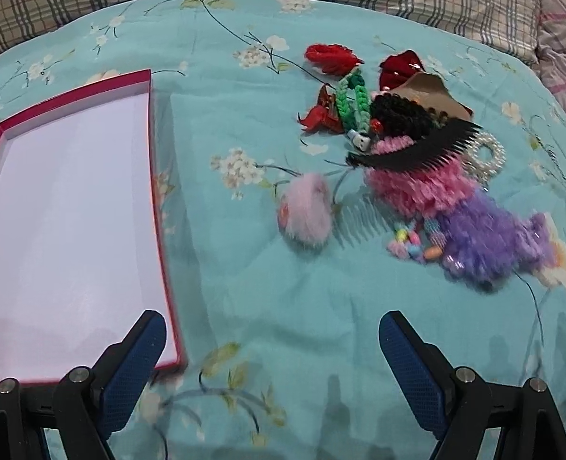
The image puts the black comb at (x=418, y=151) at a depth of 8.2 inches.
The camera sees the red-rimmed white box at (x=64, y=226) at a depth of 7.5 inches.
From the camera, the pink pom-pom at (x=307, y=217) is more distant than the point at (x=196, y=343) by 1.2 inches.
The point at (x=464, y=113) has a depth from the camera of 10.1 inches.
